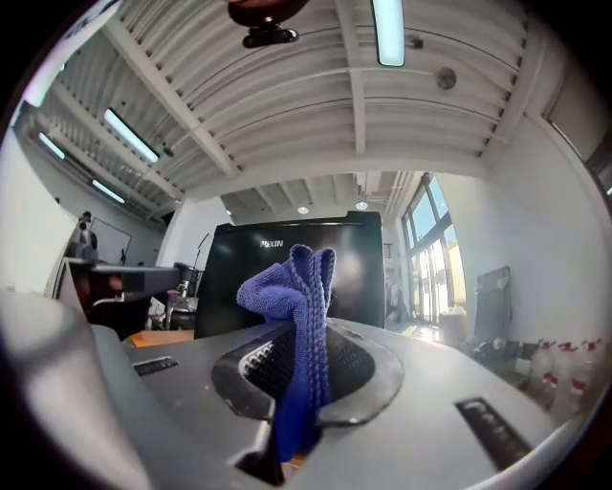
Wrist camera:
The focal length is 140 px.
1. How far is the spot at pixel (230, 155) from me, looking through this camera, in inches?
Approximately 74.7 inches.
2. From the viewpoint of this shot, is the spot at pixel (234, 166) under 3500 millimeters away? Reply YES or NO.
YES.
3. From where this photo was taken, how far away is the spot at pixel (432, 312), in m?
Approximately 3.273 meters.
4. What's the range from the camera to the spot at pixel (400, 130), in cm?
Approximately 131.6 centimeters.
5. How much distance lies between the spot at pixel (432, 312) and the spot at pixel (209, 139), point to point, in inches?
Approximately 253.6 inches.
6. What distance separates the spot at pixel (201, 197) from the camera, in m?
Approximately 2.552 meters.
